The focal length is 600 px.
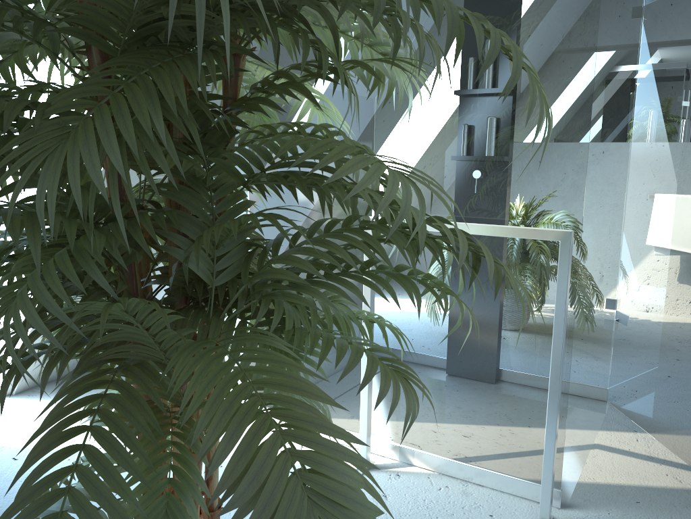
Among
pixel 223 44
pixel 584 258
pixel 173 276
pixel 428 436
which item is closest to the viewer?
pixel 173 276

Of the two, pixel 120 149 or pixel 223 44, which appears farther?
pixel 223 44

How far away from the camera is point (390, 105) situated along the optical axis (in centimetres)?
195

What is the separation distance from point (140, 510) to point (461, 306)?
0.49 m

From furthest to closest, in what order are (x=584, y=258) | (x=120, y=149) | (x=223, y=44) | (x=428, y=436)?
(x=584, y=258) > (x=428, y=436) > (x=223, y=44) > (x=120, y=149)

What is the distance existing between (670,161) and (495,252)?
0.92 meters

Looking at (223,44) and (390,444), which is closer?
(223,44)

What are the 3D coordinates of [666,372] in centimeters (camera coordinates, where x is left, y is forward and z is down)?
(-121, 225, 43)

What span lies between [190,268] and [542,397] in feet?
4.52

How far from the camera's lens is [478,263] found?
850 millimetres

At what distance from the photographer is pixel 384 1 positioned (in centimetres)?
62

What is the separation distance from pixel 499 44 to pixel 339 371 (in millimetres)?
1643

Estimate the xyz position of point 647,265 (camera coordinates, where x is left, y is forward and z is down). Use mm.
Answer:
(-1201, 2380, 23)

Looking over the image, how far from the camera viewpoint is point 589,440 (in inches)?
90.2

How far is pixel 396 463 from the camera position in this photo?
2084 mm

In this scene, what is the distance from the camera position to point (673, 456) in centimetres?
218

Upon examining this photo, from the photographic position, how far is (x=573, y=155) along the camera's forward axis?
1.68m

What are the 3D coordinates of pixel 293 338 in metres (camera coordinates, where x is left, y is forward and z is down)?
(0.07, 0.82, 0.11)

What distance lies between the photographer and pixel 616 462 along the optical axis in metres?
2.12

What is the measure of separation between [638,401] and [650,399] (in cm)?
9

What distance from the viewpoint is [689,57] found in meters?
2.13

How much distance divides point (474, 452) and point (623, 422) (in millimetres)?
892
